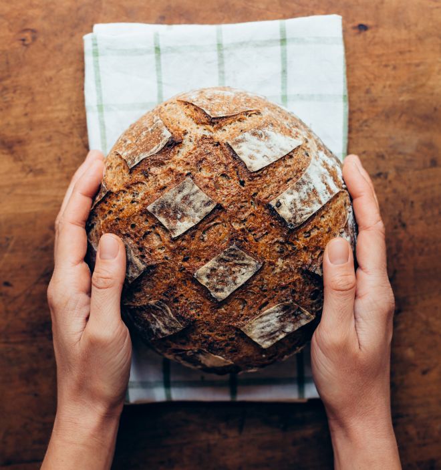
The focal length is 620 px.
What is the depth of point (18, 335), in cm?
47.9
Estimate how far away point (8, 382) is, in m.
0.480
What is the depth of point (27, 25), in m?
0.471
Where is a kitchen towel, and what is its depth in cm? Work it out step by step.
Pixel: (215, 63)
Edge pixels: (215, 400), (218, 25)
Size in pixels = √((218 - 215)² + (400 - 25)²) = 375 px
True size ≈ 28.0 cm
Depth = focal length × true size / size in pixels = 620 × 28.0 / 375 = 46.3 cm
